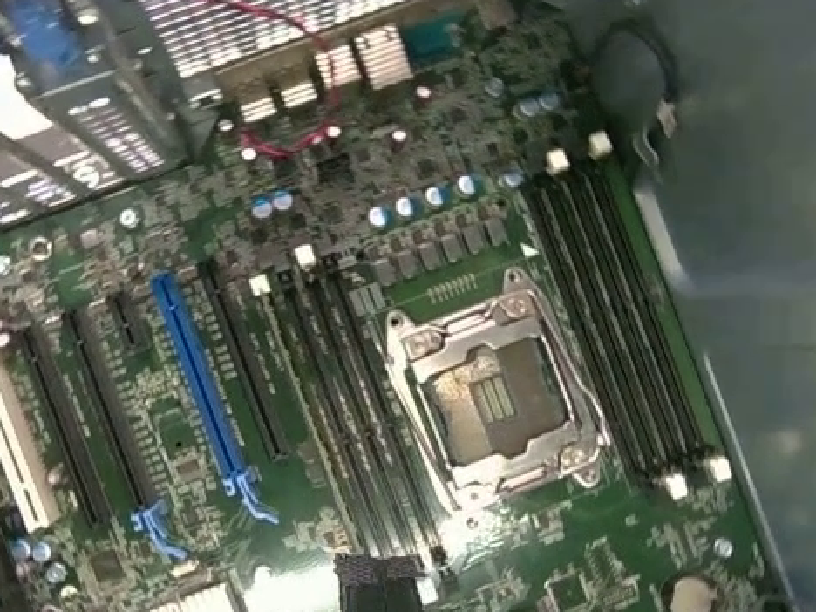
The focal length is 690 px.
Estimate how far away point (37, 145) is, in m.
0.224
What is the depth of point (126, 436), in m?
0.291
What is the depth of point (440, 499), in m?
0.300
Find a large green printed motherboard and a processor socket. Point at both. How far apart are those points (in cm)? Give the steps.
Large green printed motherboard: pixel (203, 337), depth: about 29.9 cm
Processor socket: pixel (503, 410), depth: about 30.1 cm
Gap across the image: about 13.5 cm
Depth gap = 30.1 - 29.9 = 0.2 cm
Straight-line distance = sqrt(gap across the image^2 + depth gap^2) = sqrt(13.5^2 + 0.2^2) = 13.5 cm
